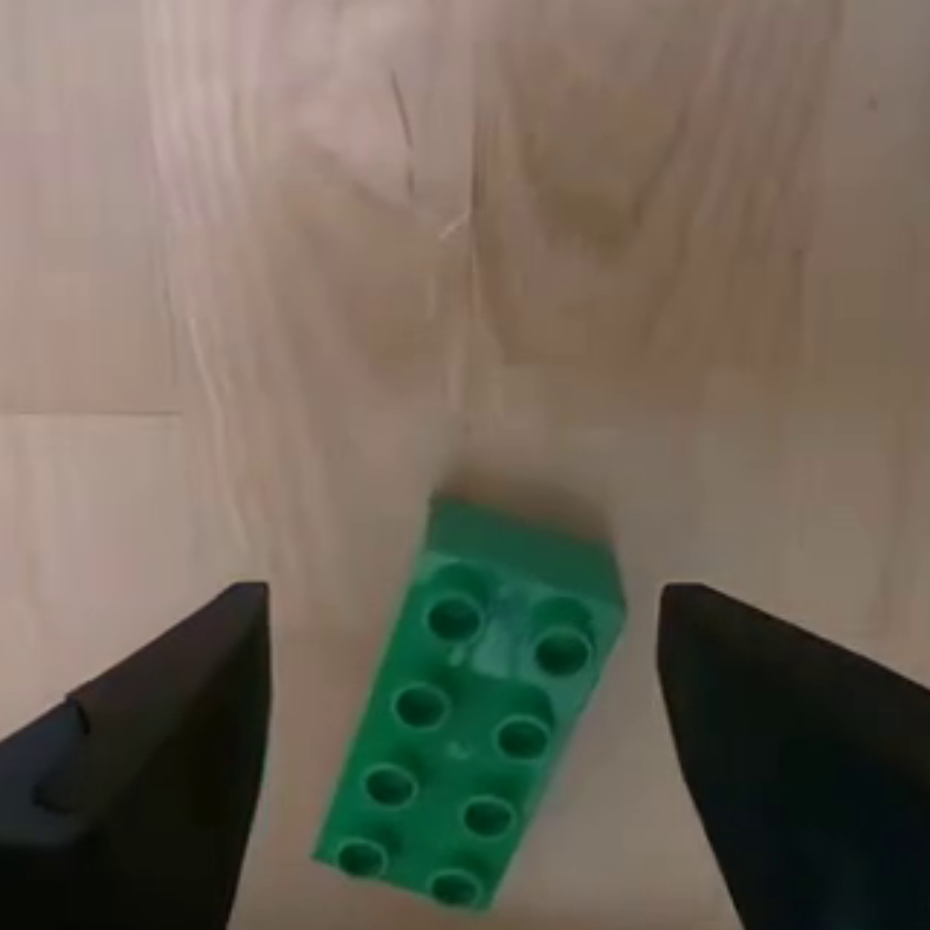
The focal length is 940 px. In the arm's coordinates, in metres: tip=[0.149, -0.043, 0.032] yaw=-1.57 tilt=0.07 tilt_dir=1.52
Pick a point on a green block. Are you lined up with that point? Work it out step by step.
Green block: at (514, 612)
Where the gripper would land: (460, 555)
Offset right in the image ≈ 0.007 m
Offset up in the image ≈ -0.008 m
Image right, in the arm's axes = (cos(yaw), sin(yaw)) = (cos(-1.57), sin(-1.57)) = (0.001, -1.000)
Image up, in the arm's axes = (-sin(yaw), cos(yaw)) = (1.000, 0.001)
Move = offset right × image right + offset up × image up = 0.007 × (0.001, -1.000) + (-0.008) × (1.000, 0.001) = (-0.008, -0.007) m
New position = tip + move = (0.149, -0.043) + (-0.008, -0.007) = (0.141, -0.050) m
Length of the move = √((-0.008)² + (-0.007)²) = 0.011 m
Lined up (within 0.02 m)? 0.011 < 0.02, so yes
